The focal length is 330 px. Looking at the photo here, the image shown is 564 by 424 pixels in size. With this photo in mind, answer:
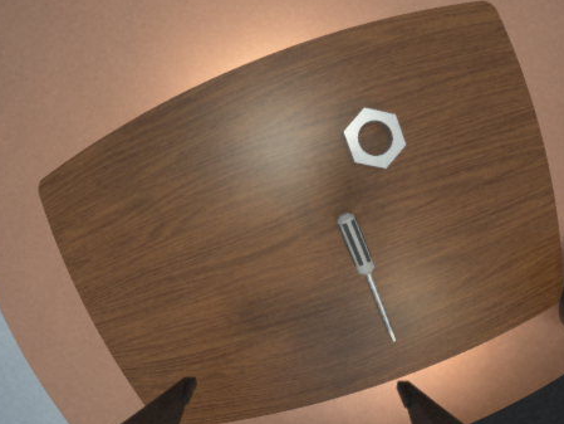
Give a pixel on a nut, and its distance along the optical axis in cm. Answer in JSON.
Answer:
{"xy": [388, 130], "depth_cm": 21.6}

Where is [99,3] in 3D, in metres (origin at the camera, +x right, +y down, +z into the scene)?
(-0.175, -0.197, 0.232)

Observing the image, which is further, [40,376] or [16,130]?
[40,376]

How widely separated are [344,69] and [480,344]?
0.892 feet

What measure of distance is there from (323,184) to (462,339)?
0.192 meters

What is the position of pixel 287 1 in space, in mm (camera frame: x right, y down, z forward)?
(1, -166, 221)

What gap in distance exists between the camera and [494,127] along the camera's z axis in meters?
0.220

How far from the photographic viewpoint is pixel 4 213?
27.6cm

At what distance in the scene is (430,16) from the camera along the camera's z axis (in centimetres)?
21.1

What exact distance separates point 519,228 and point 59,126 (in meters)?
0.429

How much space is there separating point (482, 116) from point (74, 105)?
354 millimetres

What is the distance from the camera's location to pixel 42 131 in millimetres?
256

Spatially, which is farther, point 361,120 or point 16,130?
point 16,130

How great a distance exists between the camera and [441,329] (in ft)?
0.823

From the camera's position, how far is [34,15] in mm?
238

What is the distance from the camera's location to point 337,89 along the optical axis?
0.229m

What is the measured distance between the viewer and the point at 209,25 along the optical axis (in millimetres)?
229

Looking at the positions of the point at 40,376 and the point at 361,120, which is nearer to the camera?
the point at 361,120

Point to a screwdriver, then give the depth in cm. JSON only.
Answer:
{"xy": [362, 261], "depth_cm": 23.4}
